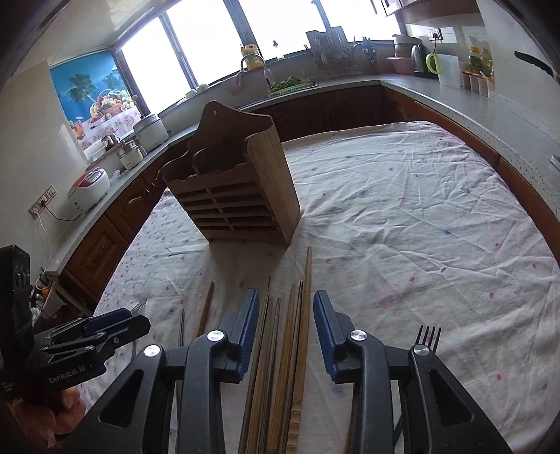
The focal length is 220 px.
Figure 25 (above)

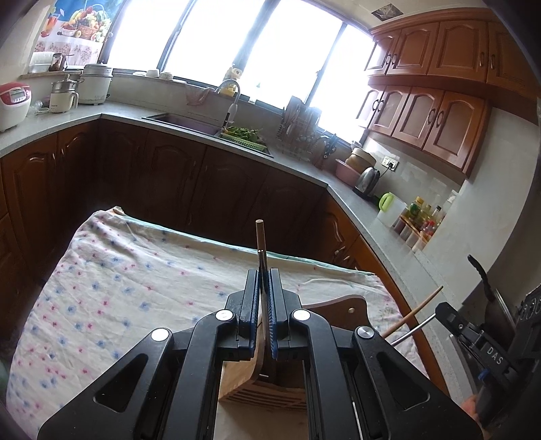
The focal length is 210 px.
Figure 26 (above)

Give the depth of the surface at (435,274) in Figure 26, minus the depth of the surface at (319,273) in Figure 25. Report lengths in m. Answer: 0.417 metres
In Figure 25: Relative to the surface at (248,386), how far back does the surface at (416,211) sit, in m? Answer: 0.076 metres
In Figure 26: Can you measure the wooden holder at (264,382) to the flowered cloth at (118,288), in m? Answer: 0.250 metres
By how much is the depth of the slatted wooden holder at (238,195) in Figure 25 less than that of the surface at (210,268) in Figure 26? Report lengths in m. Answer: 0.142 metres
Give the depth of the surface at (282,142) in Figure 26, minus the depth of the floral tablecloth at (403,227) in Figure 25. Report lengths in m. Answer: 1.193 metres
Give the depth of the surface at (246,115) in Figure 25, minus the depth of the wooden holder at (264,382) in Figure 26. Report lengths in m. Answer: 0.083 metres
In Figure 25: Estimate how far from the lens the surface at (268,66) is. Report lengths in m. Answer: 1.245 metres
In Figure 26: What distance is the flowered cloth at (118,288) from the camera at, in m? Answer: 0.252 metres
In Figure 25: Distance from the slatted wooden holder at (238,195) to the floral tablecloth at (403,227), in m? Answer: 0.192 metres
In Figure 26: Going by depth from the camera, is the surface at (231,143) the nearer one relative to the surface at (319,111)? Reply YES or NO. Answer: YES
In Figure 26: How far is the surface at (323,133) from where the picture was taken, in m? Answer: 1.391 metres
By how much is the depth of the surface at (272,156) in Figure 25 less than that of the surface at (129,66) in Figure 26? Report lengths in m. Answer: 0.980 metres
